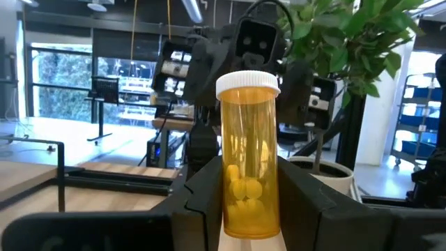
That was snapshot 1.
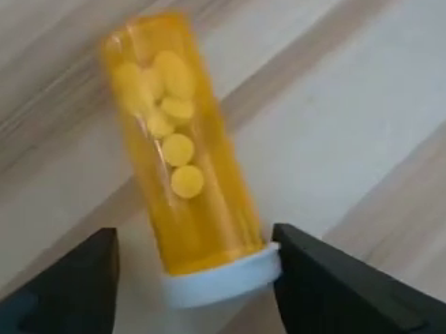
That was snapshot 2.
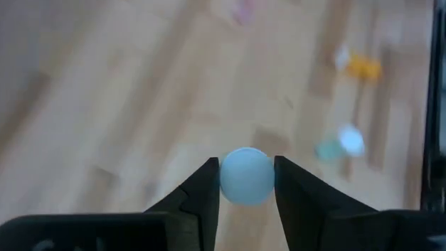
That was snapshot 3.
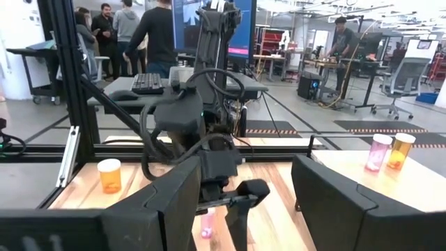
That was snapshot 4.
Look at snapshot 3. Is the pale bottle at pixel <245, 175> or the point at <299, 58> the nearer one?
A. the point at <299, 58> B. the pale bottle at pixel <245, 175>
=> B
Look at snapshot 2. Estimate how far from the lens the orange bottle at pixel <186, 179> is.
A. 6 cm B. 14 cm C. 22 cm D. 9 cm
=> D
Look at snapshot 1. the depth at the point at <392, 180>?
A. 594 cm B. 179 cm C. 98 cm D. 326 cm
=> D
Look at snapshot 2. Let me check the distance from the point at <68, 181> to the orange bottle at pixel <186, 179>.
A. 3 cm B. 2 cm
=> A
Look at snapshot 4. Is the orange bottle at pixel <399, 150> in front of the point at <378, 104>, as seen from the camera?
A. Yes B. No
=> A
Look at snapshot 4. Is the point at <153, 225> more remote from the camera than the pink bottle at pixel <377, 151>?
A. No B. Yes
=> A
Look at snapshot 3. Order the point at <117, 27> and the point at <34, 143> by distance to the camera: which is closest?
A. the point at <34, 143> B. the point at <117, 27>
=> A
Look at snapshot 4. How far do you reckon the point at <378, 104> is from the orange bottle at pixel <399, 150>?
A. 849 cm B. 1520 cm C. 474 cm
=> C
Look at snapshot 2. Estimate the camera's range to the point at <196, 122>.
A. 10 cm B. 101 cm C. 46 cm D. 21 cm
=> A
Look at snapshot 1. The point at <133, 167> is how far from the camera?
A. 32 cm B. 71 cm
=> B
